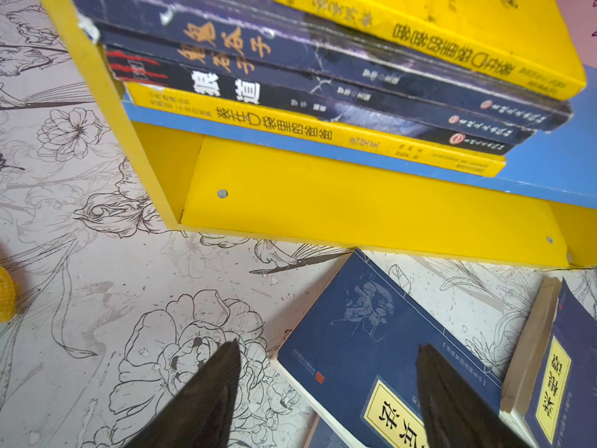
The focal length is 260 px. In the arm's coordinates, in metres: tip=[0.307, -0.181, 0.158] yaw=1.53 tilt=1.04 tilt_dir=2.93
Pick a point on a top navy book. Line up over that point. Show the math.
Top navy book: pixel (197, 13)
Spot straight below the gripper: (282, 369)
Gap right in the picture ≈ -0.061 m
Gap up in the picture ≈ 0.090 m
Picture right, in the arm's axes = (cos(yaw), sin(yaw)) = (cos(1.53), sin(1.53)) = (0.041, 0.999)
Picture up, in the arm's axes = (-sin(yaw), cos(yaw)) = (-0.999, 0.041)
Move = gap right * picture right + gap up * picture up = -0.061 * (0.041, 0.999) + 0.090 * (-0.999, 0.041) = (-0.092, -0.057) m
Goal = tip + move = (0.307, -0.181) + (-0.092, -0.057) = (0.215, -0.238) m
Length of the move = sqrt((-0.092)^2 + (-0.057)^2) = 0.108 m
Already lined up (within 0.02 m)? 0.108 >= 0.02, so no
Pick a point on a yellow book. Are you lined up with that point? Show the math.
Yellow book: pixel (215, 109)
Spot straight below the gripper: (282, 369)
Gap right in the picture ≈ -0.059 m
Gap up in the picture ≈ 0.097 m
Picture right, in the arm's axes = (cos(yaw), sin(yaw)) = (cos(1.53), sin(1.53)) = (0.041, 0.999)
Picture up, in the arm's axes = (-sin(yaw), cos(yaw)) = (-0.999, 0.041)
Move = gap right * picture right + gap up * picture up = -0.059 * (0.041, 0.999) + 0.097 * (-0.999, 0.041) = (-0.099, -0.055) m
Goal = tip + move = (0.307, -0.181) + (-0.099, -0.055) = (0.208, -0.236) m
Length of the move = sqrt((-0.099)^2 + (-0.055)^2) = 0.113 m
Lined up (within 0.02 m)? 0.113 >= 0.02, so no
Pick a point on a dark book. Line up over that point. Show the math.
Dark book: pixel (143, 69)
Spot straight below the gripper: (282, 369)
Gap right in the picture ≈ -0.086 m
Gap up in the picture ≈ 0.096 m
Picture right, in the arm's axes = (cos(yaw), sin(yaw)) = (cos(1.53), sin(1.53)) = (0.041, 0.999)
Picture up, in the arm's axes = (-sin(yaw), cos(yaw)) = (-0.999, 0.041)
Move = gap right * picture right + gap up * picture up = -0.086 * (0.041, 0.999) + 0.096 * (-0.999, 0.041) = (-0.099, -0.082) m
Goal = tip + move = (0.307, -0.181) + (-0.099, -0.082) = (0.208, -0.263) m
Length of the move = sqrt((-0.099)^2 + (-0.082)^2) = 0.129 m
Already lined up (within 0.02 m)? 0.129 >= 0.02, so no
